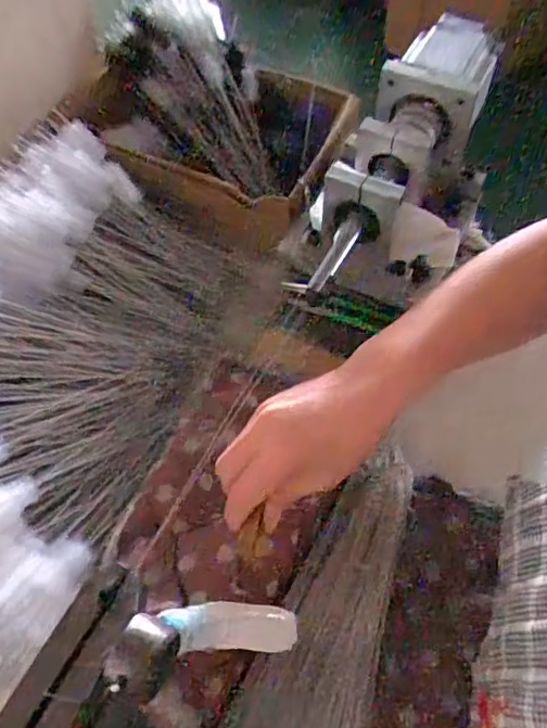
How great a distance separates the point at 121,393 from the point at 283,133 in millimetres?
370

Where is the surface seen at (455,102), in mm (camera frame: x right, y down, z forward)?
(158, -227, 545)

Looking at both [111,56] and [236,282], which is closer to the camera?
[236,282]

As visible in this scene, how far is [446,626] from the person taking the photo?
0.46 meters

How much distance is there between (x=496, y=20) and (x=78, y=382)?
489mm

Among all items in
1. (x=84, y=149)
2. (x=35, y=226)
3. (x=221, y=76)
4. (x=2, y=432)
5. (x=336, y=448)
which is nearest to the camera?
(x=336, y=448)

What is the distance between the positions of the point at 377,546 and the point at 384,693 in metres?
0.10

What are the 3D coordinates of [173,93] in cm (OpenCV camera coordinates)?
(-11.0, -29.7, 69.3)

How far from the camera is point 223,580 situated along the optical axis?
0.45 m

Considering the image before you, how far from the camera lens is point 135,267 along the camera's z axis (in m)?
0.58

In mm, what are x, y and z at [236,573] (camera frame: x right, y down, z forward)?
(-27, 149, 450)

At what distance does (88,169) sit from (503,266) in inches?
14.68

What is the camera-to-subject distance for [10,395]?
46.1 centimetres

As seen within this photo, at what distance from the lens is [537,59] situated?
50.9cm

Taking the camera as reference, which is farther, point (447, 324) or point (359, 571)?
point (359, 571)

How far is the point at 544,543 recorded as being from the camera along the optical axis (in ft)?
1.06

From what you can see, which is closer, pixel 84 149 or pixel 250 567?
pixel 250 567

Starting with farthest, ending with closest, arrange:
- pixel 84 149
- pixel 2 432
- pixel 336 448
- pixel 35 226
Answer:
pixel 84 149, pixel 35 226, pixel 2 432, pixel 336 448

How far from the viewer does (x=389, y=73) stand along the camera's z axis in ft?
1.75

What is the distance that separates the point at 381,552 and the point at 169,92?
20.81 inches

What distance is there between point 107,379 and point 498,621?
0.34 metres

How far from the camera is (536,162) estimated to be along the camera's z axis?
58.7 centimetres

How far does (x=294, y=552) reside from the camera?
0.47 meters
